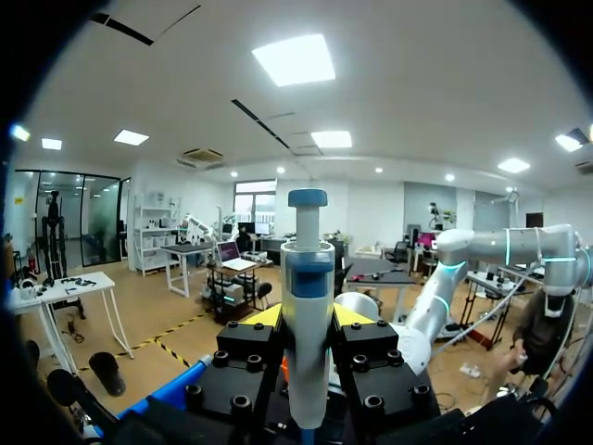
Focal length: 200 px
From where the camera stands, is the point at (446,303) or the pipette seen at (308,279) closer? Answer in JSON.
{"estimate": "pipette seen at (308,279)"}
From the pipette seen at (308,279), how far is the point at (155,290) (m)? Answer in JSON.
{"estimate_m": 3.70}
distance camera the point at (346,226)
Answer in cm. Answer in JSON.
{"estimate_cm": 520}
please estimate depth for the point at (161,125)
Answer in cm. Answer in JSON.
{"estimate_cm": 196}
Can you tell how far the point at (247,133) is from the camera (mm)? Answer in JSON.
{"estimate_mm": 2751}
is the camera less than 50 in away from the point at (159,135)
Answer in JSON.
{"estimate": false}
